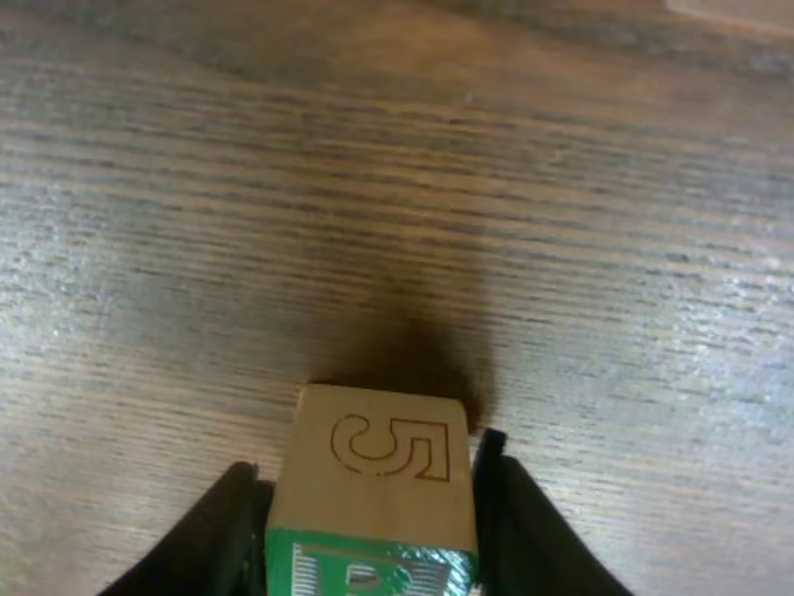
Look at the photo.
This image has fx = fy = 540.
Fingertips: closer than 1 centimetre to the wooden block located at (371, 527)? No.
